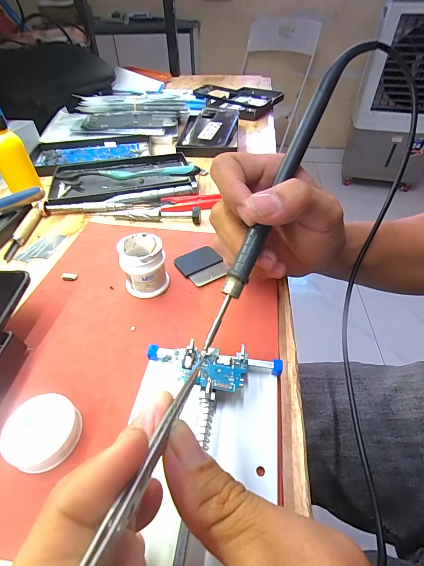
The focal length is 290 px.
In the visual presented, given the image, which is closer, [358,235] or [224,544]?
[224,544]

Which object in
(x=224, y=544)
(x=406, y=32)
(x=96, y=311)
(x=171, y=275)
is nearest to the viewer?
(x=224, y=544)

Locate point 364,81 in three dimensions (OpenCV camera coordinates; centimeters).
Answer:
(73.6, -96.8, 138.5)

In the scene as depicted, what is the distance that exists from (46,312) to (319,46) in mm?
1760

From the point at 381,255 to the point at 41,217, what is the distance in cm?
34.6

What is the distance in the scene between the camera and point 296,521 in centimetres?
8.4

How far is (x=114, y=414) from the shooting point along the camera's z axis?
0.537 feet

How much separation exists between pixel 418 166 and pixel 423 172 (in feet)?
0.206

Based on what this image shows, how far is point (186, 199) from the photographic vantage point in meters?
0.340

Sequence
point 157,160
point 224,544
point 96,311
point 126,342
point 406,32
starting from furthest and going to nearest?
point 406,32 → point 157,160 → point 96,311 → point 126,342 → point 224,544

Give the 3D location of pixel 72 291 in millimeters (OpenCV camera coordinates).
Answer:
(-113, 7, 233)

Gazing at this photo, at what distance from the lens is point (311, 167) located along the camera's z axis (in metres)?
1.912

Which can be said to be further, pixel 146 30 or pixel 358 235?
pixel 146 30

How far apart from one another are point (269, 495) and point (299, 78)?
6.175 feet

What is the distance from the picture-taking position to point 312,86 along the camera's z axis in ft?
5.457

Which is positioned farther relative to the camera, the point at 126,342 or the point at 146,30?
the point at 146,30

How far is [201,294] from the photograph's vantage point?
0.231m

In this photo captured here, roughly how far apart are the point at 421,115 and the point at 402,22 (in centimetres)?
39.2

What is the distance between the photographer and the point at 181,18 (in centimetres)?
132.2

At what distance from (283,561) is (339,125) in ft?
7.520

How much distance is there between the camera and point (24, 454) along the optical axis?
13.7 cm

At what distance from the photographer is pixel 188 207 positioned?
1.089 feet

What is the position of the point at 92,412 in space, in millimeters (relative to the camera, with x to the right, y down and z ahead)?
(-68, 74, 165)
